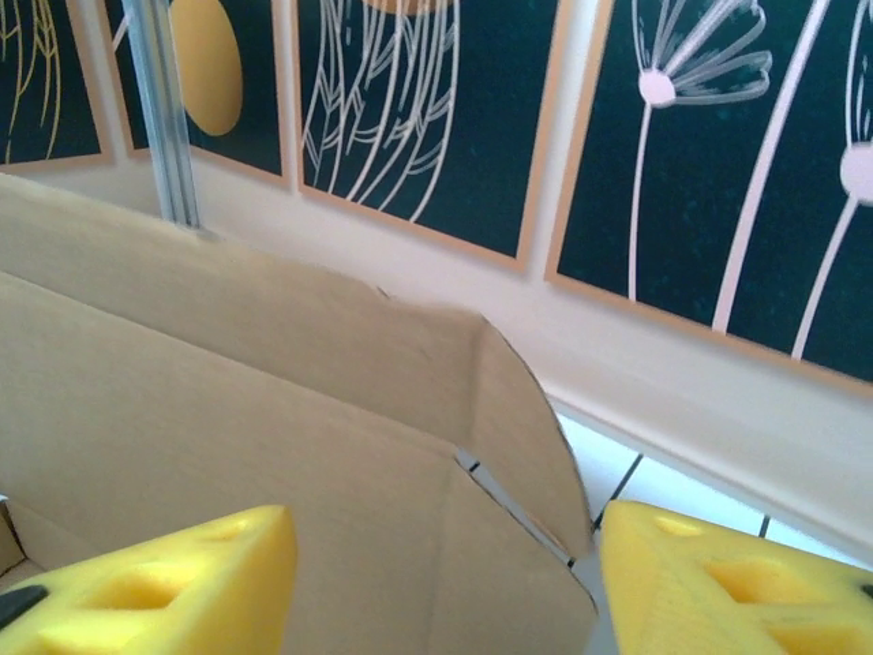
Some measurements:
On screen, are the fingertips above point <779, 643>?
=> yes
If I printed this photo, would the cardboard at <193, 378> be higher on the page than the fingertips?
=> yes
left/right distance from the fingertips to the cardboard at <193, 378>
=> 0.081 m to the left
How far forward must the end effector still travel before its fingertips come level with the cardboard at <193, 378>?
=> 0.081 m
